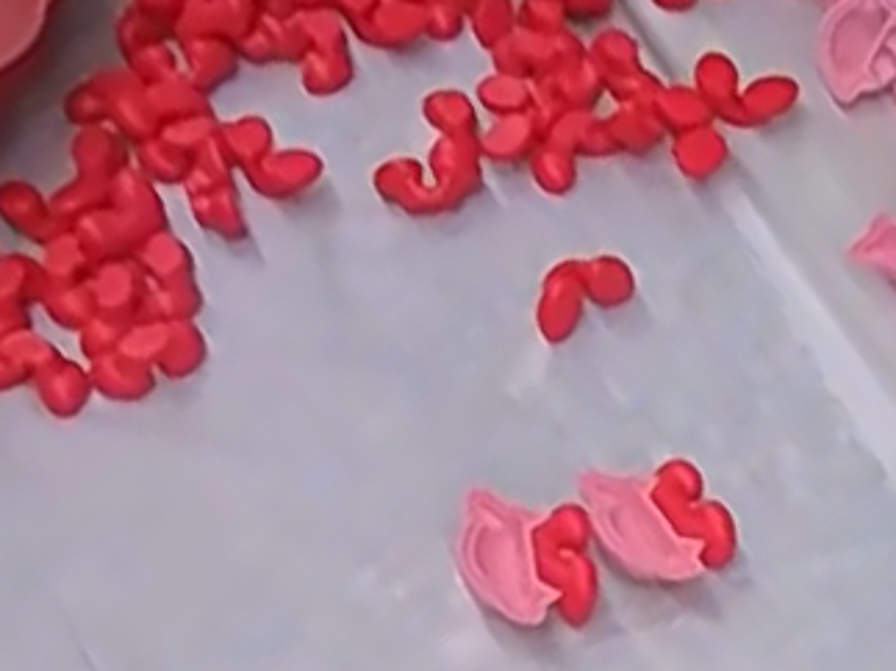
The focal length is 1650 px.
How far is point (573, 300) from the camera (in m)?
0.465
